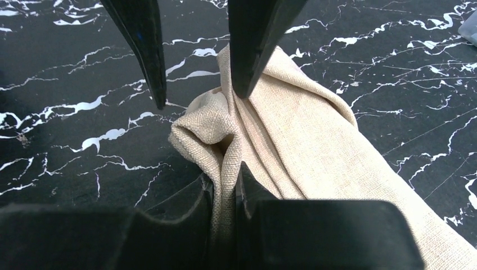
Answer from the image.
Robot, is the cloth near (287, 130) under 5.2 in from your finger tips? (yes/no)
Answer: yes
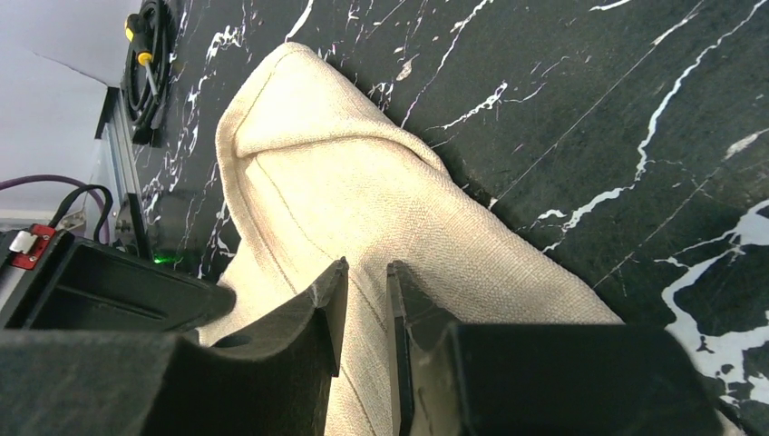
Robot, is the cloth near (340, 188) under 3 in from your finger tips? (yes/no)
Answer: yes
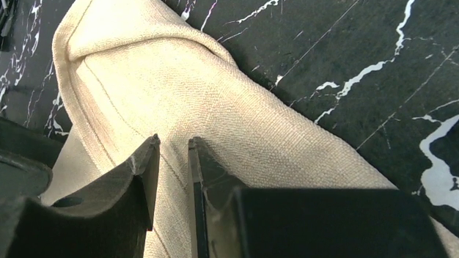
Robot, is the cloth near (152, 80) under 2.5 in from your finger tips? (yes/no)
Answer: yes
